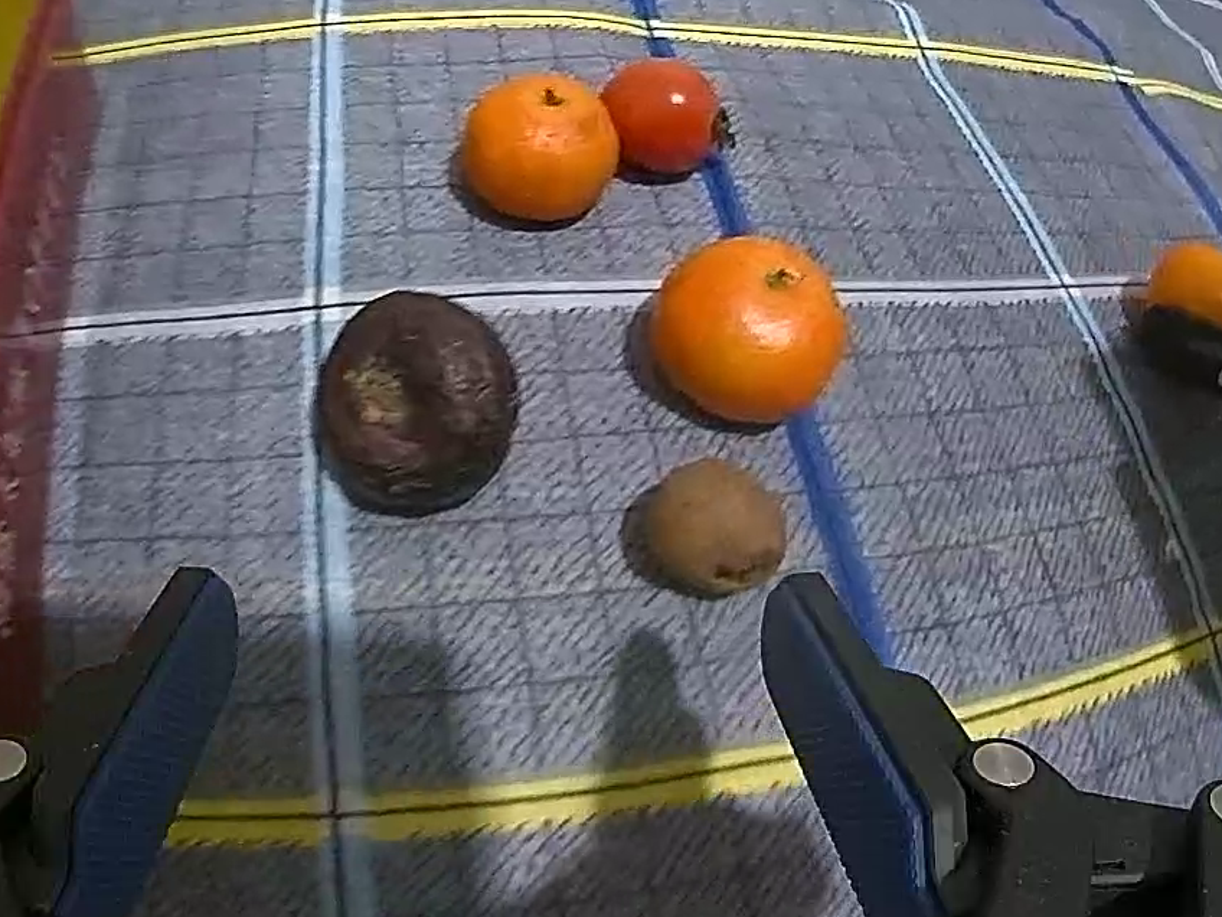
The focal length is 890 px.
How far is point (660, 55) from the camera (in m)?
0.266
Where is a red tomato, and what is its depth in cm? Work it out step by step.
Pixel: (663, 108)
Edges: (645, 59), (687, 171)
Apparent size = √((687 - 645)² + (171 - 59)²) = 120 px
True size ≈ 3.1 cm
Distance = focal length × true size / apparent size = 890 × 3.1 / 120 = 23.0 cm
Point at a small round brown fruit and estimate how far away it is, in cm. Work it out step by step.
Pixel: (415, 394)
Edges: (417, 293), (417, 514)
Apparent size = 514 - 293 = 221 px
True size ≈ 4.1 cm
Distance = focal length × true size / apparent size = 890 × 4.1 / 221 = 16.5 cm
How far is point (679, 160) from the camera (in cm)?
22.1
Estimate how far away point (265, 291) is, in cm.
20.2
